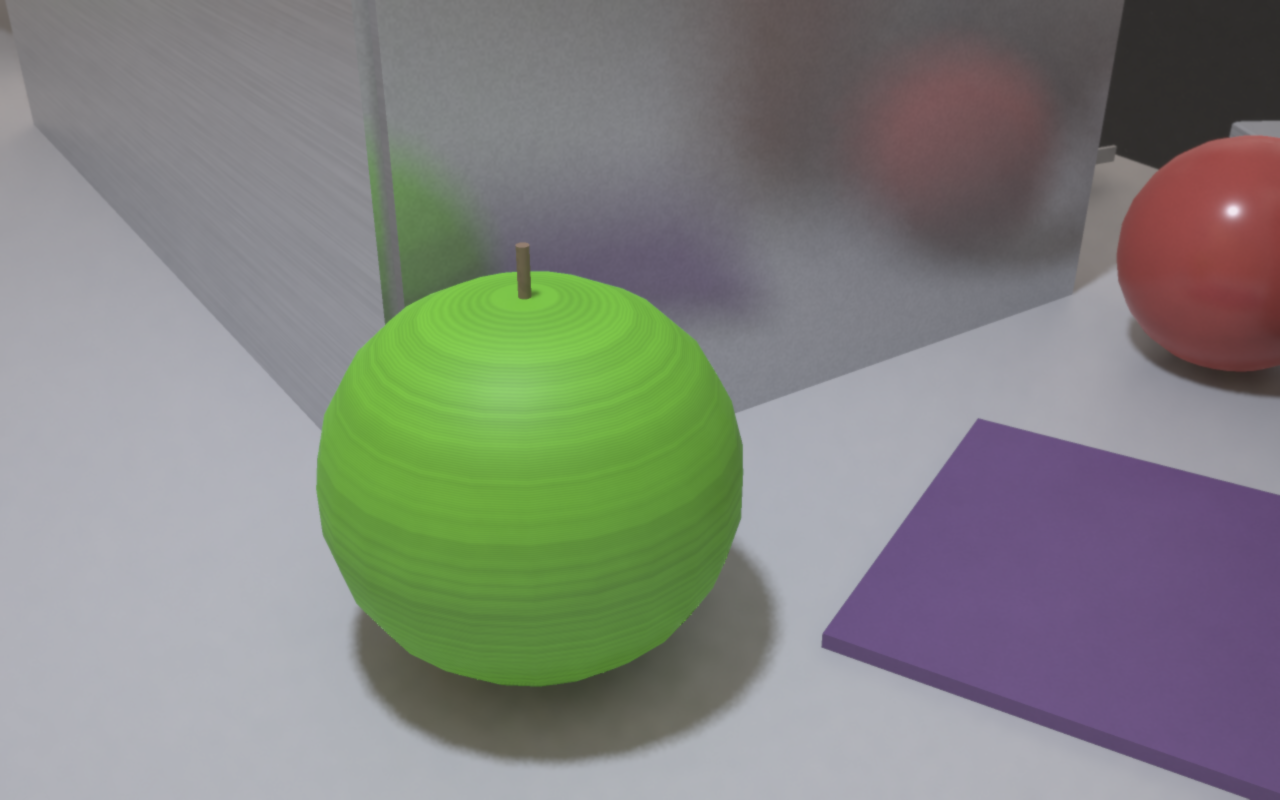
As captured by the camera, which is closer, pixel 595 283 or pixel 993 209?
pixel 595 283

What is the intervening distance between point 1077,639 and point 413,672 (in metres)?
0.14

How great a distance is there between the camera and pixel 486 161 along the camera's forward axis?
280 mm

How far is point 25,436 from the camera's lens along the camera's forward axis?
346 millimetres

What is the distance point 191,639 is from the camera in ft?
0.89

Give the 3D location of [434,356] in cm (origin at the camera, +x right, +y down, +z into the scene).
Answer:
(-3.6, -0.8, 22.6)

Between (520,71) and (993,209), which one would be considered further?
(993,209)

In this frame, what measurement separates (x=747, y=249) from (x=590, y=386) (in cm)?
12.4

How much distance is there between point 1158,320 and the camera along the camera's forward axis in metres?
0.36

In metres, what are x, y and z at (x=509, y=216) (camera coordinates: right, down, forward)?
(-0.029, -0.041, 0.289)

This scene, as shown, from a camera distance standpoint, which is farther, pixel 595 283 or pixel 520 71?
pixel 520 71

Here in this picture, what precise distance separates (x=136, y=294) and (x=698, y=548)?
0.887 ft

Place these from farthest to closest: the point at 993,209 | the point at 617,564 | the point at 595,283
the point at 993,209 > the point at 595,283 > the point at 617,564

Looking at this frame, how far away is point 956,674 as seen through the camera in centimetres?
25.6

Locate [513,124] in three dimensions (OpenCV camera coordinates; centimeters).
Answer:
(-2.7, -6.0, 28.0)

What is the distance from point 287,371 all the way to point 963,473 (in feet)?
0.61

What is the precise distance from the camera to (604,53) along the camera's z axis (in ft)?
0.94

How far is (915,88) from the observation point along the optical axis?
0.35 meters

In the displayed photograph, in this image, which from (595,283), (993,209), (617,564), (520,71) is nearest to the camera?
(617,564)

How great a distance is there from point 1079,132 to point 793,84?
0.12 meters

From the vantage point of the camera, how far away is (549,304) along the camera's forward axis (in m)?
0.23

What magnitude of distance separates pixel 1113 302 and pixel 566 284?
244mm

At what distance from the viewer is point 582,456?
0.22m
